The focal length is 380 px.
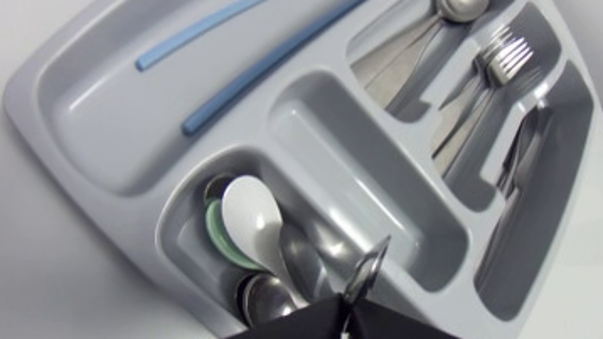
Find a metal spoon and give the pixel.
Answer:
[366, 270]

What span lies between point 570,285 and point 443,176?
0.667 ft

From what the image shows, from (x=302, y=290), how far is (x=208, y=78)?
0.12 metres

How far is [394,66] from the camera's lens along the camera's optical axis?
247mm

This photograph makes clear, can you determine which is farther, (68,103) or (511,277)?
(511,277)

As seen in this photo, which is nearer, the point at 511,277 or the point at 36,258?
the point at 36,258

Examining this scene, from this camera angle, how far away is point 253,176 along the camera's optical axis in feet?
0.54

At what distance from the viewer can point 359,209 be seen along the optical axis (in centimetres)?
20.3

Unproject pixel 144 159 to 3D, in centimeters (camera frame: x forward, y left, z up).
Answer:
(17.4, 7.6, 0.6)

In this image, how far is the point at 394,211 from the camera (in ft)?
0.69

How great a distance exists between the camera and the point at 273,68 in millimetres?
208

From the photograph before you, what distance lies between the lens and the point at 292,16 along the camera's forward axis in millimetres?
227

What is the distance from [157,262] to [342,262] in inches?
3.38

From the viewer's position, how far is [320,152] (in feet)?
0.65

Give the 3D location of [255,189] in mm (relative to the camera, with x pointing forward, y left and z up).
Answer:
(166, 20, -9)

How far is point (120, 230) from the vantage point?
0.13 m

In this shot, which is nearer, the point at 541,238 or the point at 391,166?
the point at 391,166

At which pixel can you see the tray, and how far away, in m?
[80, 105], 0.165 m

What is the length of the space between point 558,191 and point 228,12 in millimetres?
264
